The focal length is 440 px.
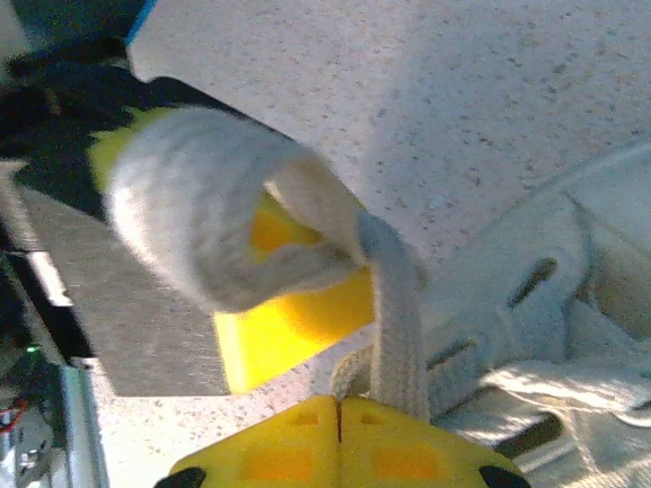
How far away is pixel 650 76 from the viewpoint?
155 mm

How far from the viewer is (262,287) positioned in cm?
6.7

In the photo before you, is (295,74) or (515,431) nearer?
(515,431)

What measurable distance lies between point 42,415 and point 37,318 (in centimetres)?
34.7

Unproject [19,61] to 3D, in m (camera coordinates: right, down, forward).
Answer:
(-0.074, -0.044, 0.109)

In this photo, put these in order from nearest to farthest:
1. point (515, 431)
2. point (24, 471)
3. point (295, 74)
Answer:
point (515, 431) < point (295, 74) < point (24, 471)

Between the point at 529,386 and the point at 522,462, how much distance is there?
1.7 centimetres

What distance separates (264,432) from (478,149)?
15.8cm

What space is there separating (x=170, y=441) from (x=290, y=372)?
105 millimetres

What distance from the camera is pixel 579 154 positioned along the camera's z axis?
0.16 metres

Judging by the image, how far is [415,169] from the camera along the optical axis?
20.8 cm

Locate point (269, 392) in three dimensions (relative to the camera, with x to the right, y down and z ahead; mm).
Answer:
(-29, 77, 227)

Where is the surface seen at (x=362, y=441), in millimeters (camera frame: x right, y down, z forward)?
(6, 32, 70)

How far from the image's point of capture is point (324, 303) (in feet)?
0.28

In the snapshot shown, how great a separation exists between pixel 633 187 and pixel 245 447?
0.348 feet

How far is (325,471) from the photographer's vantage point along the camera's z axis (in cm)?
6.1

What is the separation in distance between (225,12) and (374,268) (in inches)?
14.54

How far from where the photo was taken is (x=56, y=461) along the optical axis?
0.35m

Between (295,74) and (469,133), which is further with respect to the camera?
(295,74)

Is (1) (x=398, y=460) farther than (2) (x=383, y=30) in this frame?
No

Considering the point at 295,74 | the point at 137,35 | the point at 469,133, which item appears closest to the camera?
the point at 469,133

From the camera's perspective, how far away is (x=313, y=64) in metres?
0.28

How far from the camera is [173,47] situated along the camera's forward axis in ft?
1.42
